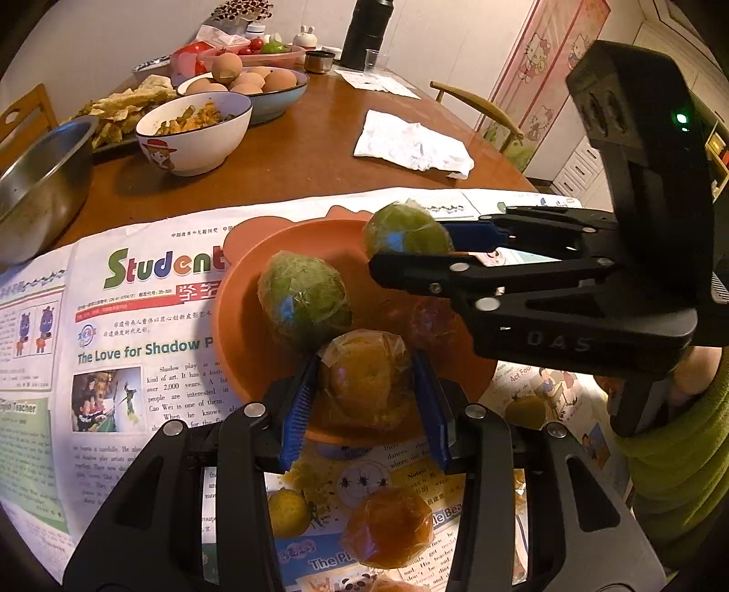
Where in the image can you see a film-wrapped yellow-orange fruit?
(364, 377)

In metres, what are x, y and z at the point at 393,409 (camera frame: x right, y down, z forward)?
(0.012, 0.046, 0.101)

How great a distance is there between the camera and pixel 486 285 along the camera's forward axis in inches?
3.59

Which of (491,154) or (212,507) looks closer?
(212,507)

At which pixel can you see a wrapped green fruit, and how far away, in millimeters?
(305,300), 119 millimeters

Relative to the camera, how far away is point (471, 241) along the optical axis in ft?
0.492

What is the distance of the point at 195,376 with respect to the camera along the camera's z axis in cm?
12.1

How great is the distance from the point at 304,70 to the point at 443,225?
61.8 centimetres

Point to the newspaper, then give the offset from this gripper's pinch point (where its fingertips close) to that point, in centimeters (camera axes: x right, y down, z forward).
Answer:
[137,364], offset (-12.4, 0.6, -1.8)

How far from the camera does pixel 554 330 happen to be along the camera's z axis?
0.210 feet

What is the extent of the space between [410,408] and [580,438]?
0.566 feet

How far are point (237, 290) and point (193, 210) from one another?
0.109 meters

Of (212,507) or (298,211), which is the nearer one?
(212,507)

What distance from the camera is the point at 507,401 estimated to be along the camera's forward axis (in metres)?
0.157

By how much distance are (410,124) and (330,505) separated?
1.522ft

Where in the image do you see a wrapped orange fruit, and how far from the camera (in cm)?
(387, 528), 7.7 cm

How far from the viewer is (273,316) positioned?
0.121 meters

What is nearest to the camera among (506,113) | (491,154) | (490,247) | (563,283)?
(563,283)

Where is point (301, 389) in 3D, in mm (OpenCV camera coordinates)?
(-21, 34, 90)

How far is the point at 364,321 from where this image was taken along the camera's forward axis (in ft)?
0.527

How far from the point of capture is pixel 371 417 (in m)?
0.099
